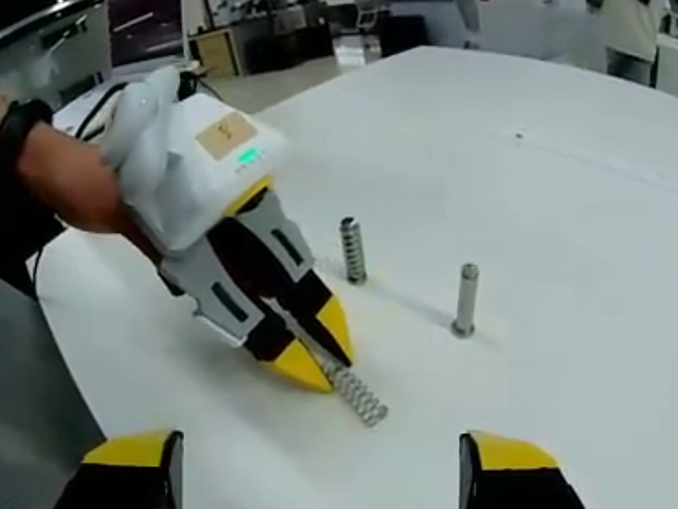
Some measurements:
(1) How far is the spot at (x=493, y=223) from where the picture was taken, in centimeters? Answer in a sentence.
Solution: The camera is separated from the spot at (x=493, y=223) by 35.6 centimeters.
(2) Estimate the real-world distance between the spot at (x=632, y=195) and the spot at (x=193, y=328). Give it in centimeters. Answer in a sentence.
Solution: In the real scene, the spot at (x=632, y=195) and the spot at (x=193, y=328) are separated by 49.2 centimeters, point to point.
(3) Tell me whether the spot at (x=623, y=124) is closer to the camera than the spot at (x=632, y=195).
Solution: no
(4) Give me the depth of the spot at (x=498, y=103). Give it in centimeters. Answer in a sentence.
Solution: The image puts the spot at (x=498, y=103) at a depth of 61.3 centimeters.
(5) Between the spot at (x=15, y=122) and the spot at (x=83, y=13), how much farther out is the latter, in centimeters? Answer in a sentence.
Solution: The front-to-back separation from the spot at (x=15, y=122) back to the spot at (x=83, y=13) is 395.9 centimeters.
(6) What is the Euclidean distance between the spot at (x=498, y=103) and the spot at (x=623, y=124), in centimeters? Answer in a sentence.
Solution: The distance separating the spot at (x=498, y=103) and the spot at (x=623, y=124) is roughly 23.9 centimeters.
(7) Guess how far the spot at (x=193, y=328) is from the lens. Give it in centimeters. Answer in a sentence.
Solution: Looking through the camera, the spot at (x=193, y=328) is about 30.7 centimeters away.
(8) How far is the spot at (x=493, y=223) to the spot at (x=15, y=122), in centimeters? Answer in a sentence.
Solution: A string stretched from the spot at (x=493, y=223) to the spot at (x=15, y=122) would measure 40.0 centimeters.
